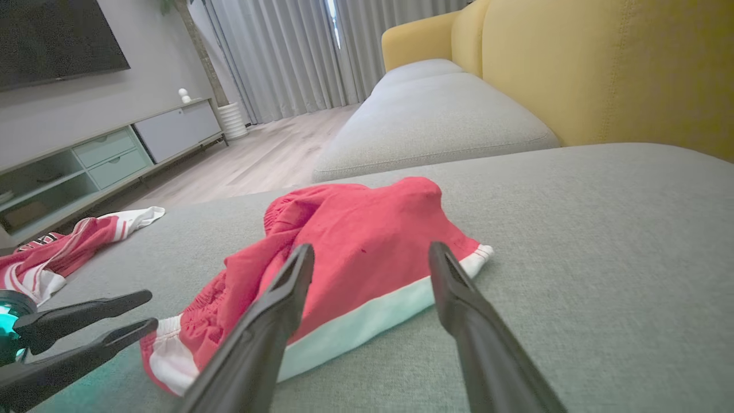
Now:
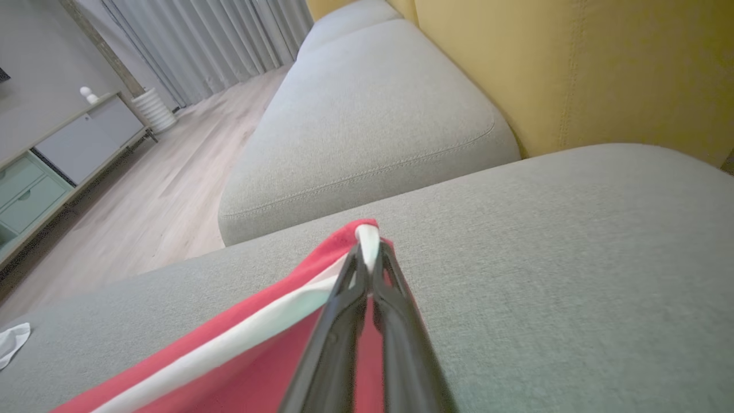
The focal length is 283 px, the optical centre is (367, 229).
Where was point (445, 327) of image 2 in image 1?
[516, 192]
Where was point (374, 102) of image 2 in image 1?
[449, 113]
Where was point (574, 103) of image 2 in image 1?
[611, 118]
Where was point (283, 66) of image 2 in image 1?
[349, 105]
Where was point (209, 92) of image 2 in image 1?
[279, 115]
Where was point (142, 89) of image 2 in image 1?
[227, 101]
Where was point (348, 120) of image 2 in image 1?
[428, 120]
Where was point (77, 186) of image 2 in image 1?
[156, 164]
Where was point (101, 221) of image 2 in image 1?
[170, 196]
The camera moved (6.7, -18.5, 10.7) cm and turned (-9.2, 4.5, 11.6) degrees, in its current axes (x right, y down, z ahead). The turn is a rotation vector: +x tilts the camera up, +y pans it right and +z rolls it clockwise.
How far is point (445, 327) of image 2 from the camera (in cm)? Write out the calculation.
Match in image 1: (516, 192)
Lens distortion: small
With the camera's turn undone = (516, 192) rotated by (9.2, -4.5, -11.6) degrees = (479, 119)
Parallax in y = 119 - 327 = -208 px
Pixels from centre = 119 - 229 = -110 px
Depth = (focal length * move down - pixels from centre * move ahead) / parallax = (283 * (-18.5) - (-110) * 10.7) / (-208) = (-5235.5 - (-1177)) / (-208) = -4058.5 / (-208) = 19.5 cm
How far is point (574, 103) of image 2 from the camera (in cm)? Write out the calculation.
Match in image 1: (611, 118)
Lens distortion: too large to triangulate
Estimated depth ≈ 36.0 cm
